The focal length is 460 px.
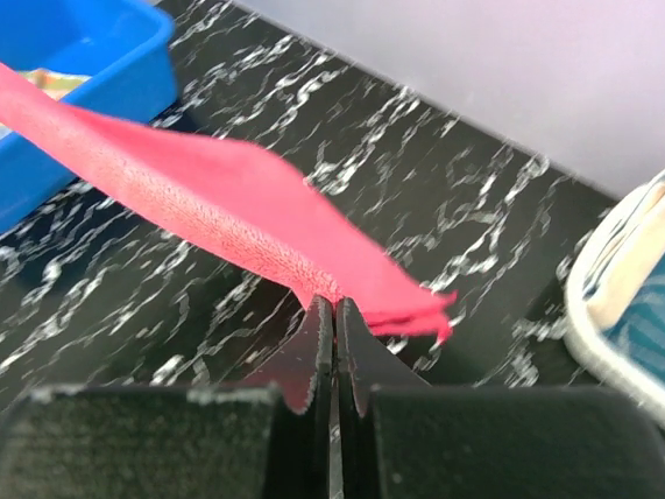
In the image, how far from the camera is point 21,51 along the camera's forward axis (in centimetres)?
73.0

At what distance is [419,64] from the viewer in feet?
2.122

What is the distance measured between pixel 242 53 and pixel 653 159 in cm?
61.7

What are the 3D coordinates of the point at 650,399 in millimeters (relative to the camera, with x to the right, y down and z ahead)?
(291, 137, 409)

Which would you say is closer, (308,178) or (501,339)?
(501,339)

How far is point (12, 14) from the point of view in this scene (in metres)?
0.696

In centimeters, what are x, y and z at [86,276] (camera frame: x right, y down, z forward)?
(-31.0, 3.4, 57.6)

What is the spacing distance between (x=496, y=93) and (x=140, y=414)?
2.116 feet

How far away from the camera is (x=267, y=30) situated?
78.1 cm

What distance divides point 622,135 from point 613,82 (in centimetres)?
7.1

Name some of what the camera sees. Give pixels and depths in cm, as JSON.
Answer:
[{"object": "blue bin", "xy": [44, 34], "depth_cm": 74.2}, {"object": "white basket", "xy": [587, 325], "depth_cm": 41.9}]

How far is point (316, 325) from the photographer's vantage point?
114mm

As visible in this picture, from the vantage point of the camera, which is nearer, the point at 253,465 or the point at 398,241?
the point at 253,465

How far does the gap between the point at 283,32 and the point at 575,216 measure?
0.553 meters

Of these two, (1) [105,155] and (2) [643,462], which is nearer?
(2) [643,462]

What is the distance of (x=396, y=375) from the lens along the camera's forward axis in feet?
0.272

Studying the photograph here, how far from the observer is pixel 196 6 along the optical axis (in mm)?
827

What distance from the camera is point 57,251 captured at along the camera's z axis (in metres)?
0.597
